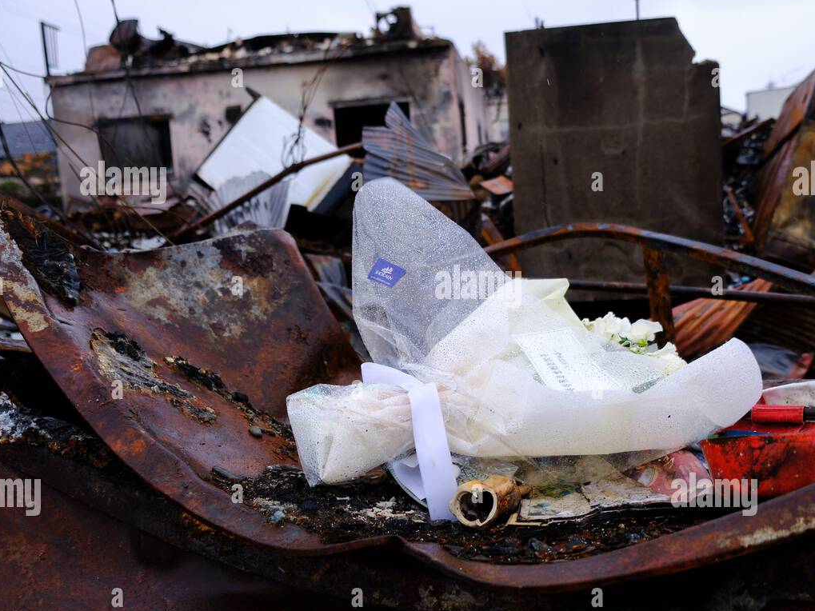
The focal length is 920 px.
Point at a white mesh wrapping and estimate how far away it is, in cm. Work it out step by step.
Pixel: (495, 361)
Edges: (362, 332), (745, 411)
Span in pixels = √((745 − 362)² + (411 − 332)²) = 391 px
Physical span ≈ 37.4 cm
Depth = focal length × physical span ÷ span in pixels = 920 × 37.4 ÷ 391 = 88.0 cm
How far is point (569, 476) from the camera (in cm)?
86.1
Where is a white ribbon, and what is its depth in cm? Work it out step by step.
Pixel: (423, 440)
Edges: (392, 367), (450, 519)
Span in pixels = √((450 − 392)² + (519 − 367)²) = 163 px
Physical span ≈ 14.6 cm
Depth = focal length × physical span ÷ span in pixels = 920 × 14.6 ÷ 163 = 82.4 cm
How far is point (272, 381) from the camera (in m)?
1.111
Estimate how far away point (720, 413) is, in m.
0.801
